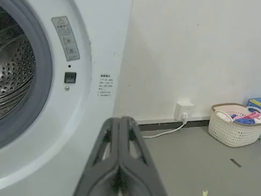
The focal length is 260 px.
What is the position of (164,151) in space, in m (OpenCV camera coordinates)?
(0.158, 0.254, 1.234)

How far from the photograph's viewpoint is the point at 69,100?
0.526m

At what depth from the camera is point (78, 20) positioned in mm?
464

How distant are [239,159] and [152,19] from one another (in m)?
0.789

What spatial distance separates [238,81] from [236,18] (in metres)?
0.367

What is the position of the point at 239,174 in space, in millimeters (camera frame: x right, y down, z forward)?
(488, 344, 1173)

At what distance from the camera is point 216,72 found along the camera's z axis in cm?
140.3

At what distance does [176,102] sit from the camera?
4.560 feet

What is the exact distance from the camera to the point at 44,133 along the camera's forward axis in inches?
20.93

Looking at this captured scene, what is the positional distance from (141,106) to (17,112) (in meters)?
0.835

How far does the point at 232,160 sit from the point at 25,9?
3.847 ft

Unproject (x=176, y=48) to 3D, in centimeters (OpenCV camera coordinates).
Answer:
(21.1, -23.0, 124.1)

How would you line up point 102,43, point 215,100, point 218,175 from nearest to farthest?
1. point 102,43
2. point 218,175
3. point 215,100

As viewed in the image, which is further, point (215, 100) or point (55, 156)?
point (215, 100)

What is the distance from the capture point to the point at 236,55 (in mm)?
1404

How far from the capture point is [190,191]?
1.006 metres

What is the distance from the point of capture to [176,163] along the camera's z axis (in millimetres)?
1169

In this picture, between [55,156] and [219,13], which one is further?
[219,13]

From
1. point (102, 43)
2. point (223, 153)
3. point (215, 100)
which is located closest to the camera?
point (102, 43)

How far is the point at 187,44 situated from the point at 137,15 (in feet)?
1.007

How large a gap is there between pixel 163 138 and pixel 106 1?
0.987 m

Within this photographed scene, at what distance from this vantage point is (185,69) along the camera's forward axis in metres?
1.319

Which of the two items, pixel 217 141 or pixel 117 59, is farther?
pixel 217 141
